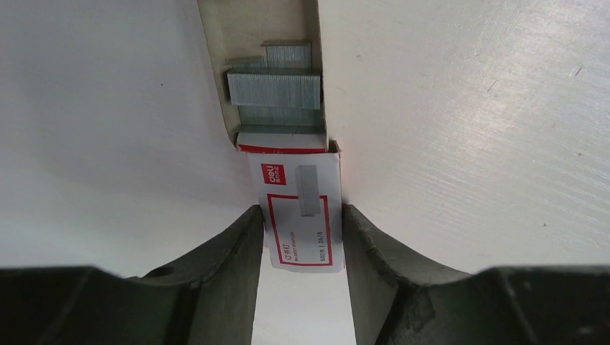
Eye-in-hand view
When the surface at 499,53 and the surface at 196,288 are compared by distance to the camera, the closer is the surface at 196,288.
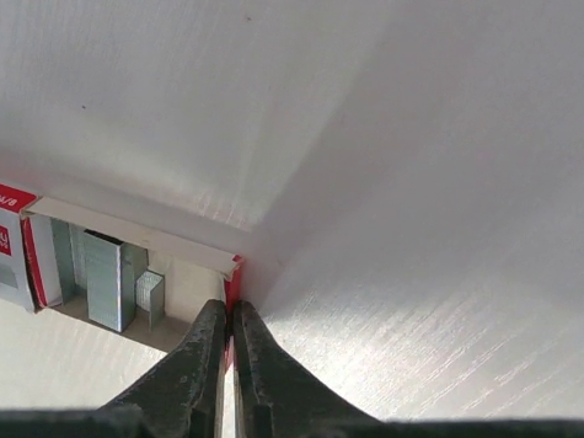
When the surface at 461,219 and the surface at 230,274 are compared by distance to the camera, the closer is the surface at 461,219.
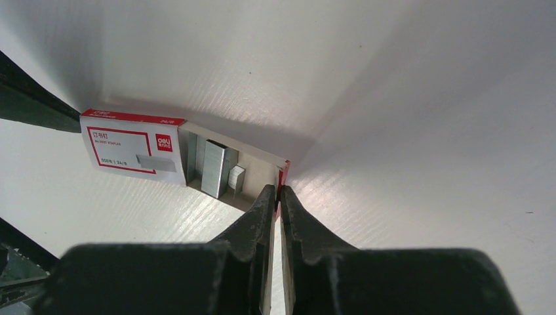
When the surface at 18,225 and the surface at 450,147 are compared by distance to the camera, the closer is the surface at 450,147.
